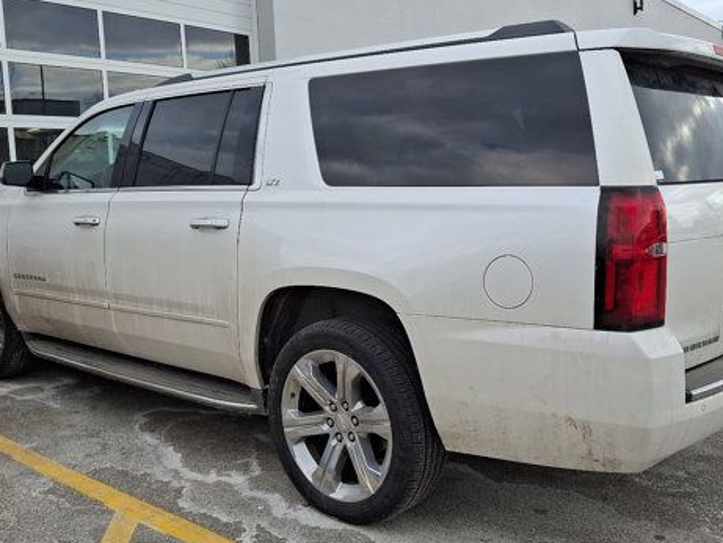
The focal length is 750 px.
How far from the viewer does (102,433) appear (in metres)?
4.41

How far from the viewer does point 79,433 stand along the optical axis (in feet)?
14.5

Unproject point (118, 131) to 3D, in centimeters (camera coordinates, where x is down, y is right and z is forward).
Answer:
(-84, -145, 454)

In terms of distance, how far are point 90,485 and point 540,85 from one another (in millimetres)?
2790

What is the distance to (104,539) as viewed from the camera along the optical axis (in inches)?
125

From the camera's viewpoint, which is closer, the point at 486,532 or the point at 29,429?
the point at 486,532

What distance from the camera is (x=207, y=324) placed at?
373 cm

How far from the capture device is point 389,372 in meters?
2.97

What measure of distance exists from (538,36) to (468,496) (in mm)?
2063

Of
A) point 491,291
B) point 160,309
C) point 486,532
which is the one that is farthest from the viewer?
point 160,309

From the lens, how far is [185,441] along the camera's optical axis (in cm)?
426

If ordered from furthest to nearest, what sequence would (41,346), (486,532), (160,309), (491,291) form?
(41,346)
(160,309)
(486,532)
(491,291)

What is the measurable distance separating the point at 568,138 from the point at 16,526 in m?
2.80

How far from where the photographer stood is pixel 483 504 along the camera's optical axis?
3.43m

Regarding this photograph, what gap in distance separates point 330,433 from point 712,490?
1.85 m

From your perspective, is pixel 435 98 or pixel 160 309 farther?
pixel 160 309

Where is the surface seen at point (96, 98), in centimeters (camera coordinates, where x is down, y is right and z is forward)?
(-201, -307, 879)

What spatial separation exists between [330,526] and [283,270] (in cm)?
112

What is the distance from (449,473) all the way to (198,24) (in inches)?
308

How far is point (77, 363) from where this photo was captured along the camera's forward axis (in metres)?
4.60

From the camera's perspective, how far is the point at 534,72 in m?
2.76

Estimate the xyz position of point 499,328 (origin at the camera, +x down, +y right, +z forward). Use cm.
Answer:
(20, 49, 268)

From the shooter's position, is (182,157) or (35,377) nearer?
(182,157)
